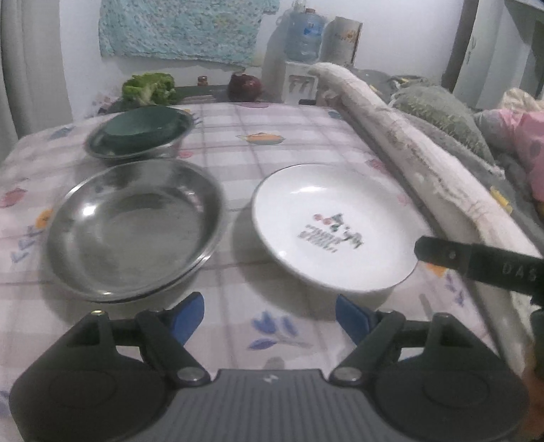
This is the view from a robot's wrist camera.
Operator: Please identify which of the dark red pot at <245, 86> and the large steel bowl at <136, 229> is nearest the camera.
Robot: The large steel bowl.
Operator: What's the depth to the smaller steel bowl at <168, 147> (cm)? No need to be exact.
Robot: 32 centimetres.
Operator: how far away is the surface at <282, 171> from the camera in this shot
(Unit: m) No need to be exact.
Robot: 0.31 metres.
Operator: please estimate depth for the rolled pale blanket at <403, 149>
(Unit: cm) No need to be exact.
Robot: 43 centimetres.
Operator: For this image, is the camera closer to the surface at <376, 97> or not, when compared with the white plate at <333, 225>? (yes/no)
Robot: No.
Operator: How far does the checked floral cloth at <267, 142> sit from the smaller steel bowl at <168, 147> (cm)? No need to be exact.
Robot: 18 centimetres.
